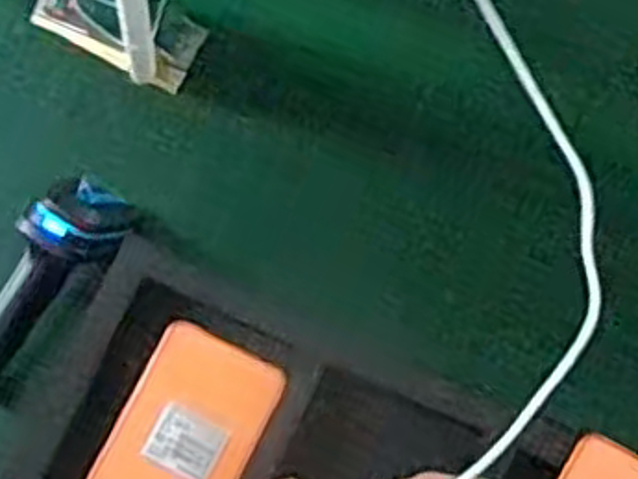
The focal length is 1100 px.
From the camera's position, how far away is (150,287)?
0.633m

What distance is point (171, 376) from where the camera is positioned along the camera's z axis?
2.058 ft

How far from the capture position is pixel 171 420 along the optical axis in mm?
625

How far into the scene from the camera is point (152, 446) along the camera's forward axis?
2.038ft

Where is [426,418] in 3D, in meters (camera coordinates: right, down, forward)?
(0.061, 0.103, 0.626)

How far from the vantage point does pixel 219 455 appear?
0.623m

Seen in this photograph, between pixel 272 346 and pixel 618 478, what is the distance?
0.677 ft

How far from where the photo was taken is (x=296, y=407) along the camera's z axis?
0.634 meters

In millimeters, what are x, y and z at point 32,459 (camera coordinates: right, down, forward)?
(-163, 125, 611)

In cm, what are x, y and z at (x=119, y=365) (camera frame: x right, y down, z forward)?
(-11.5, 7.3, 62.6)

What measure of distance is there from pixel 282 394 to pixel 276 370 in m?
0.014

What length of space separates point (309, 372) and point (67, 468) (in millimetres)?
149

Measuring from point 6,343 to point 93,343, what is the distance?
0.128m

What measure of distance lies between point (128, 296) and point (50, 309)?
5.10 inches

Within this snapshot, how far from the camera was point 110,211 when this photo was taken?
73.0cm

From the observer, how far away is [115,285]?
636mm

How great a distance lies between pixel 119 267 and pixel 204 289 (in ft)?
0.169

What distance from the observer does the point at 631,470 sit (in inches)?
23.98
